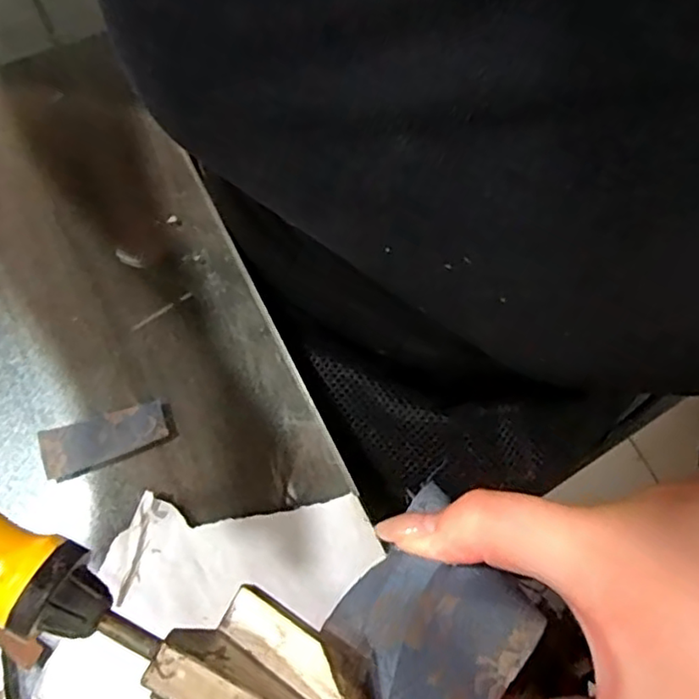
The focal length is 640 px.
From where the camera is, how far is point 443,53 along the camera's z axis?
0.183 m

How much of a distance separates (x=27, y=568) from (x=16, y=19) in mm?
410

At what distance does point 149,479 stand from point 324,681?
188mm

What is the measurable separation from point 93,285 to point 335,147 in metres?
0.191

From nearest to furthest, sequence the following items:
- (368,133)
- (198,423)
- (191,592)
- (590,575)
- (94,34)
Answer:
(590,575) < (368,133) < (191,592) < (198,423) < (94,34)

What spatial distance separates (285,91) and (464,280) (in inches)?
3.38

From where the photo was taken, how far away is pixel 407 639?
6.36 inches

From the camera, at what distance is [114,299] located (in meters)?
0.345

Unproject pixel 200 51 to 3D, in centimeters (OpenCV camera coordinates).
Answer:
(-4.9, -9.8, 21.2)

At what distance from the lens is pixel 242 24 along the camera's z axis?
0.203 m

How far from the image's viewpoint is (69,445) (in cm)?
31.0

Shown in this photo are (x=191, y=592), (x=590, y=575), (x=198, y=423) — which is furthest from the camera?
(x=198, y=423)

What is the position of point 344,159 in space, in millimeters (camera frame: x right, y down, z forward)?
(-2, -64, 217)

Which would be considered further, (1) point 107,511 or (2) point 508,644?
(1) point 107,511

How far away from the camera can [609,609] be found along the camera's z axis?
0.555 feet

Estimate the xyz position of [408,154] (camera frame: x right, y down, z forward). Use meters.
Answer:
(0.019, -0.062, 0.204)

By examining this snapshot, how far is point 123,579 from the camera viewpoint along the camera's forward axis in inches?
11.34

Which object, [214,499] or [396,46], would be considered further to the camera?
[214,499]

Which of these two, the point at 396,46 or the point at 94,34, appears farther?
the point at 94,34

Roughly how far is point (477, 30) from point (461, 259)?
0.070 meters

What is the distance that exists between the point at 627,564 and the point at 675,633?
1.9cm

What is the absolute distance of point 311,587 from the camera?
284mm

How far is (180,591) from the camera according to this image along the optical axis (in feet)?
0.946
